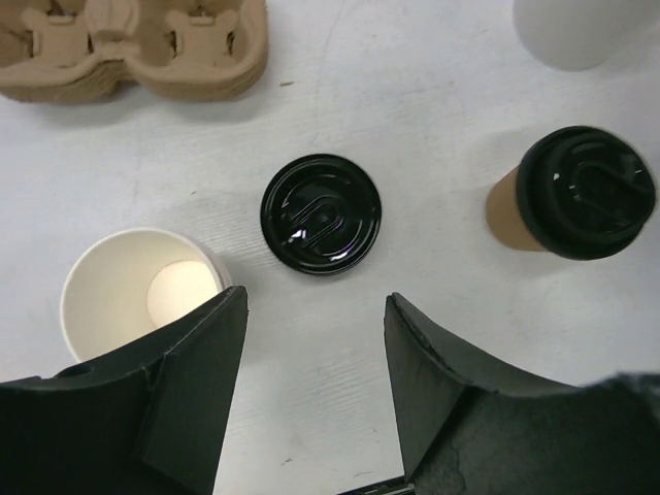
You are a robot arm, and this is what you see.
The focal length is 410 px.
- pixel of the bare white table: 433,124
- loose black lid (x, y): 321,213
